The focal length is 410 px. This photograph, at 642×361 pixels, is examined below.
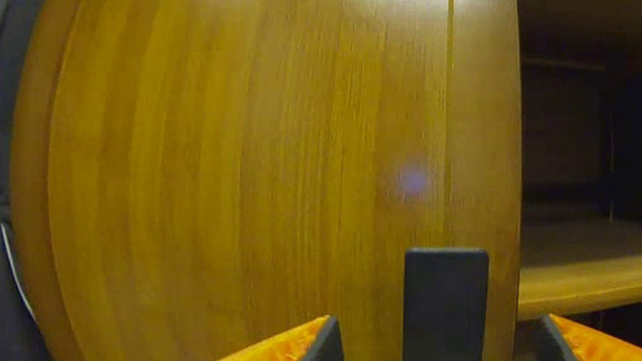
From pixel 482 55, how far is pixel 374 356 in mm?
164

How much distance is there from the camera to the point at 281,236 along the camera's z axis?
0.561ft

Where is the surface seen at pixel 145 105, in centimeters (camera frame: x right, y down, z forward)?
(-8.6, -3.6, 17.6)

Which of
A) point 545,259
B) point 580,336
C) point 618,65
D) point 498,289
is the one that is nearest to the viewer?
point 580,336

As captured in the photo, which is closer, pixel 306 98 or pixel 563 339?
pixel 563 339

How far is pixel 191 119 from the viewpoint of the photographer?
174 millimetres

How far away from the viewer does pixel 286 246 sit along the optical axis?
17.1cm

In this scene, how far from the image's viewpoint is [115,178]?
0.179m

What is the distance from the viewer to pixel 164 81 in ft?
0.574

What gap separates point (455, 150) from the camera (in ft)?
0.530

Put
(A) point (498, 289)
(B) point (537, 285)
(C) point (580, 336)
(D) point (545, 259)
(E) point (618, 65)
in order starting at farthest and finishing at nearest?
(E) point (618, 65) > (D) point (545, 259) > (B) point (537, 285) > (A) point (498, 289) > (C) point (580, 336)

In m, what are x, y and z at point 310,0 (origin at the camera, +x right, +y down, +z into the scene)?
(-0.009, -0.091, 0.166)

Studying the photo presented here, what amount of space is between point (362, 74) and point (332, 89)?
15 mm

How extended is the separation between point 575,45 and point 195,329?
1.456 feet

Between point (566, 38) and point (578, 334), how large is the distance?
0.338 m

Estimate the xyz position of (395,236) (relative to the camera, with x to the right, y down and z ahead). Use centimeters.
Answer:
(3.0, 2.7, 16.6)

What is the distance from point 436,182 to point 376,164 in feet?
0.088

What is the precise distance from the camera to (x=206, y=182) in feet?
0.572

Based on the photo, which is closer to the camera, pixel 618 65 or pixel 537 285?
pixel 537 285

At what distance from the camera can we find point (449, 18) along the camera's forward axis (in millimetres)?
160

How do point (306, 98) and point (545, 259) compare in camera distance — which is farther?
point (545, 259)

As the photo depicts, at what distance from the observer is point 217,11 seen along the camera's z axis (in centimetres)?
17.1

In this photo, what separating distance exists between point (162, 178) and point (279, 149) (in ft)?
0.192
